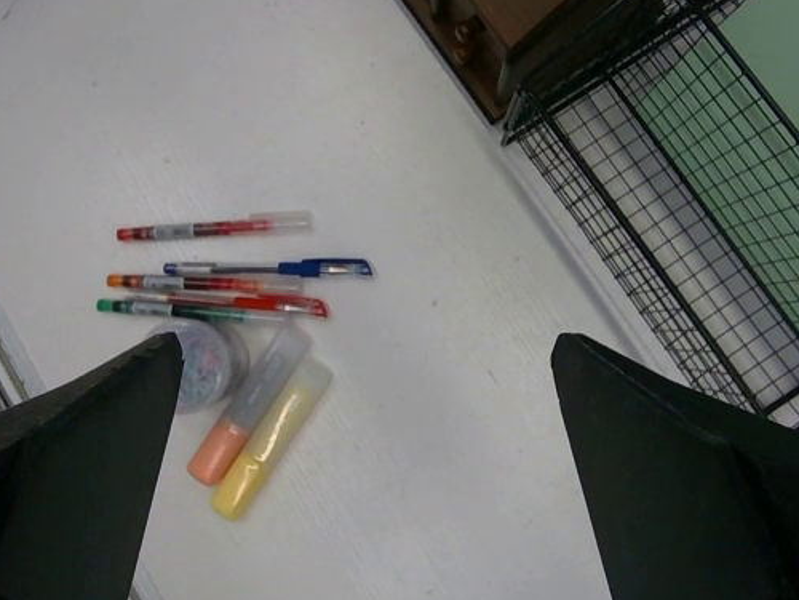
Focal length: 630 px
Suppose the yellow highlighter located at [290, 412] were carried across to the other side of the gripper. Would the gripper then be to the left of it, as the camera sees it? Yes.
If a perception system reported the yellow highlighter located at [290, 412]'s side relative to the gripper in the camera view with left and right swapped by a bug, which side would it report, right or left? Right.
